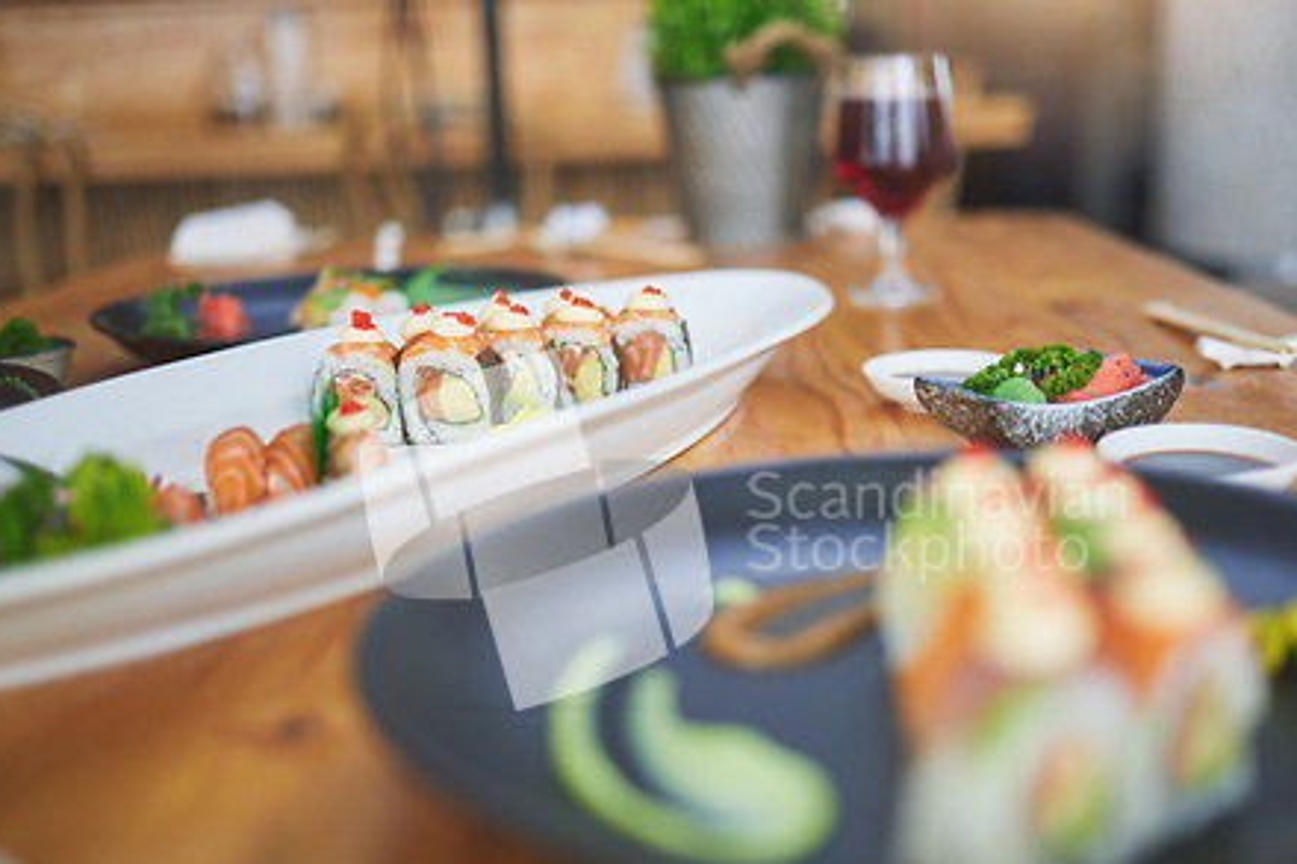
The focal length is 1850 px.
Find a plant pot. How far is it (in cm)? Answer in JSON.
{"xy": [744, 157], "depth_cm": 135.2}
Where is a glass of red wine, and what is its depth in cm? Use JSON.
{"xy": [894, 154], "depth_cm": 111.1}
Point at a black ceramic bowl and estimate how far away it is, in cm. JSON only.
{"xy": [1050, 417], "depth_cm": 74.7}
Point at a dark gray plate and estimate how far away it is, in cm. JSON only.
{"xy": [284, 302], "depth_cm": 110.0}
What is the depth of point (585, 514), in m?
0.628
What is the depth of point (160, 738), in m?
0.597
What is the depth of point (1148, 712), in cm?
52.0
